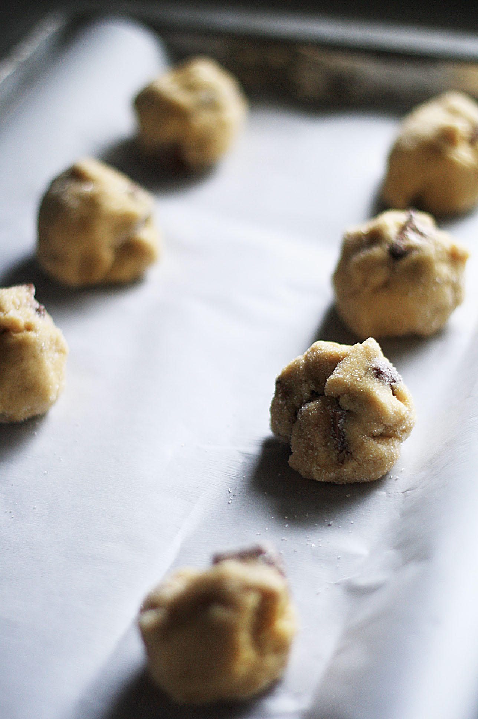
- spatial distance the spot at pixel (87, 254) to the cookie dough ball at (219, 628): 15.9 cm
- the blurred dough ball in background at (399, 276) → the dark chocolate piece at (251, 556) length: 11.6 cm
- camera range to the cookie dough ball at (219, 628): 23.7 cm
- the blurred dough ball in background at (399, 276)/the dark chocolate piece at (251, 556) farther from lens: the blurred dough ball in background
- the spot at pixel (319, 528) camera range: 28.3 cm
- the spot at pixel (425, 284) depth: 32.8 cm
- depth to the spot at pixel (86, 199): 35.6 cm
- straight-line distance the spot at pixel (319, 528) to the spot at pixel (425, 284): 8.7 cm
